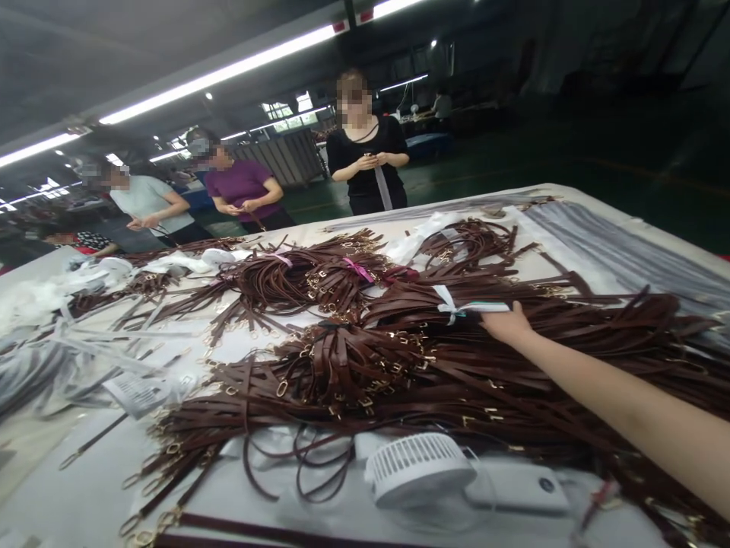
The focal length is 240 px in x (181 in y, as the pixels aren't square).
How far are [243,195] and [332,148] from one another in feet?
2.407

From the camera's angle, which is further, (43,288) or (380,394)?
(43,288)

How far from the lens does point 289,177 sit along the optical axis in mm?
5769

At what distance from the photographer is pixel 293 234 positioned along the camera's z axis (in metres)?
1.659

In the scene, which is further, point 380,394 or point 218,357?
point 218,357

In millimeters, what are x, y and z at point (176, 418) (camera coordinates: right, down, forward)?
(-538, 553, 627)

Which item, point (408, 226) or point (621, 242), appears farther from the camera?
point (408, 226)

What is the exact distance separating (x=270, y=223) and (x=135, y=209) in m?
1.073

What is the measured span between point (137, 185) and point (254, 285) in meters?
1.712

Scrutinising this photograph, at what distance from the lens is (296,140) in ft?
18.909

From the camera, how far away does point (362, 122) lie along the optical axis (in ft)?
4.212

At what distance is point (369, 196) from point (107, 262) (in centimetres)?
207.1

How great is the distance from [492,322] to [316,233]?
130.6cm

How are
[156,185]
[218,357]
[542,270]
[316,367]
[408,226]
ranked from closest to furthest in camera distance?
1. [316,367]
2. [218,357]
3. [542,270]
4. [408,226]
5. [156,185]

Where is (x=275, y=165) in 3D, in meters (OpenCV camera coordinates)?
(-2.295, -3.653, 5.887)

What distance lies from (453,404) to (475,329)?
0.799ft

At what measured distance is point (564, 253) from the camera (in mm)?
977

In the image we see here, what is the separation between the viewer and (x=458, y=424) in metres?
0.507

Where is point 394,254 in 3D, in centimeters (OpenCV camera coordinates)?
(13.1, -12.0, 114.0)

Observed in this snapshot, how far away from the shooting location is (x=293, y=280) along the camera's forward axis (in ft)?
3.583

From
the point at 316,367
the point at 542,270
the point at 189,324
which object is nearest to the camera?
the point at 316,367

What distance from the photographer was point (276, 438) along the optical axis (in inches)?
21.53

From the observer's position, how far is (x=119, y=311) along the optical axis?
1244 mm
